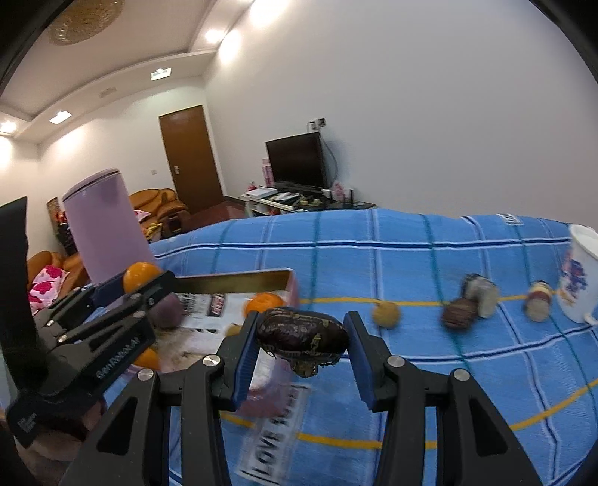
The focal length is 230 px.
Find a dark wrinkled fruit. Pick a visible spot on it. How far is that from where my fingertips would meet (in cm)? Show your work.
Where the fingertips would meet: at (304, 321), depth ≈ 12.9 cm
Dark wrinkled fruit: at (302, 335), depth ≈ 9.5 cm
Ahead = object depth - fingertip depth = 9.5 - 12.9 = -3.4 cm
Right of the fingertips ≈ -0.1 cm
Down from the fingertips ≈ -0.3 cm
Total distance = √(ahead² + right² + down²) = √((-3.4)² + (-0.1)² + (-0.3)²) = 3.4 cm
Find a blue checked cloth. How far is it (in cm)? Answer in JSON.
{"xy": [411, 261], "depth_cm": 26.3}
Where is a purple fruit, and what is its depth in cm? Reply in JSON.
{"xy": [169, 313], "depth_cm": 23.8}
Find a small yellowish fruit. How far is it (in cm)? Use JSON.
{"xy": [387, 314], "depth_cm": 20.6}
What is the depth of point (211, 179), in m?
3.948
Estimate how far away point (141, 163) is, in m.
3.060
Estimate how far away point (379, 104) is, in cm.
110.4
